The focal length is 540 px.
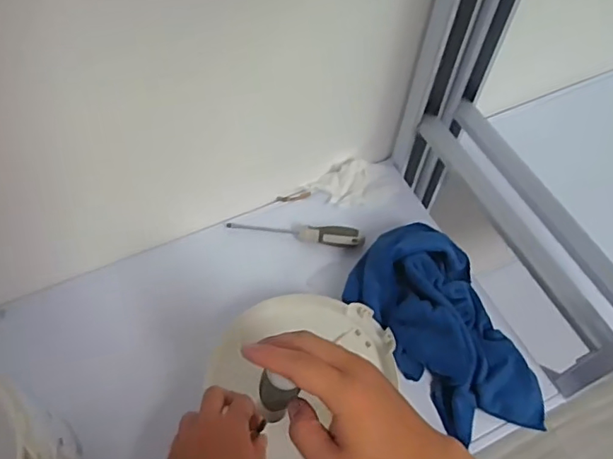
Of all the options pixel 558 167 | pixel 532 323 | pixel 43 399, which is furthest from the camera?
pixel 532 323

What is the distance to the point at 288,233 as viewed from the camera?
29.14 inches

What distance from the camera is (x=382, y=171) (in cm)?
79.7

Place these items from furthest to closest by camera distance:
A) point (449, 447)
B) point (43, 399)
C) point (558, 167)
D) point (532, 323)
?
point (532, 323), point (558, 167), point (43, 399), point (449, 447)

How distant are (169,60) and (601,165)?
0.543 metres

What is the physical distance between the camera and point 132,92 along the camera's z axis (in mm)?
716

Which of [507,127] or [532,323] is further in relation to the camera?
[532,323]

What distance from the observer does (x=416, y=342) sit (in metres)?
0.625

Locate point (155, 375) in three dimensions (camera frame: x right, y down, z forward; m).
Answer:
(-0.182, 0.176, 0.650)

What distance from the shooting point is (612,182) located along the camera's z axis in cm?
60.9

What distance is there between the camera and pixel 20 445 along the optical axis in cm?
41.6

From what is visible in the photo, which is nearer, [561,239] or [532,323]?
[561,239]

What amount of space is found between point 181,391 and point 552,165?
0.531 metres

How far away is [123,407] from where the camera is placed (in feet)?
2.046

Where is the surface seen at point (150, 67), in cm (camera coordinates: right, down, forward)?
(-20.6, -21.4, 71.3)

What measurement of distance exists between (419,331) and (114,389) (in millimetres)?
365

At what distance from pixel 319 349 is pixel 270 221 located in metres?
0.383

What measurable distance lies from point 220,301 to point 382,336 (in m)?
0.215

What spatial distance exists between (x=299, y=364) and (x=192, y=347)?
1.092 feet

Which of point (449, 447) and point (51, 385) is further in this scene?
point (51, 385)

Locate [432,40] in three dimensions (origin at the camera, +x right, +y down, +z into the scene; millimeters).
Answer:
(148, -222, 638)

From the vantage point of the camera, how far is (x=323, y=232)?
0.733 meters

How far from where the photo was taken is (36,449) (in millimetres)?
424
